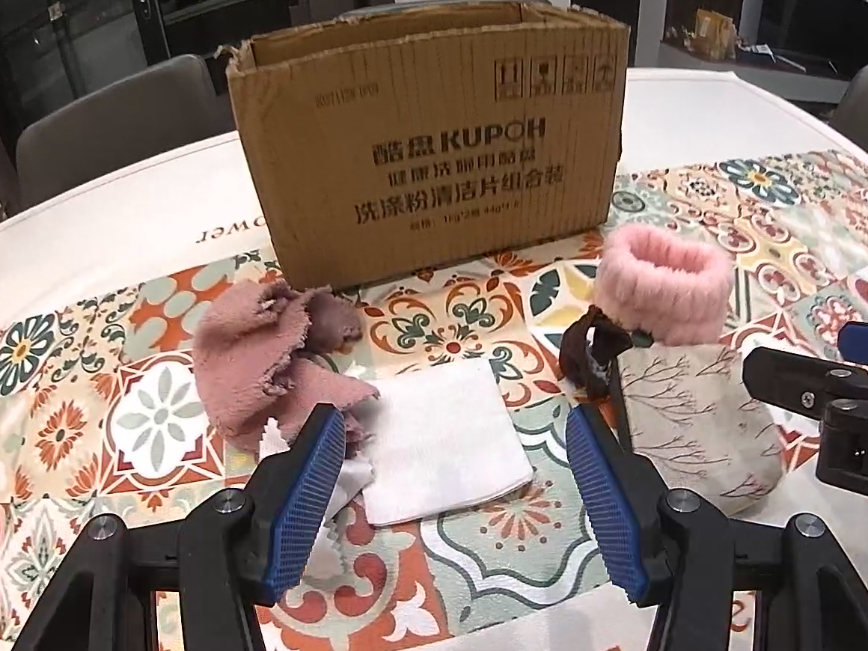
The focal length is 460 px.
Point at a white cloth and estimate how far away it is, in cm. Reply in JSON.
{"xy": [441, 446], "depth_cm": 21.1}
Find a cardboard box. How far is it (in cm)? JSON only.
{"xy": [429, 135], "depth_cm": 23.9}
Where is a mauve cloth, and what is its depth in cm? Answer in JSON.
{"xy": [250, 372], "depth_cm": 20.7}
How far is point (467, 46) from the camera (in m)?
0.211
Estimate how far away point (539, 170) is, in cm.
27.5
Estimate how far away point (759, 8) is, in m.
2.108
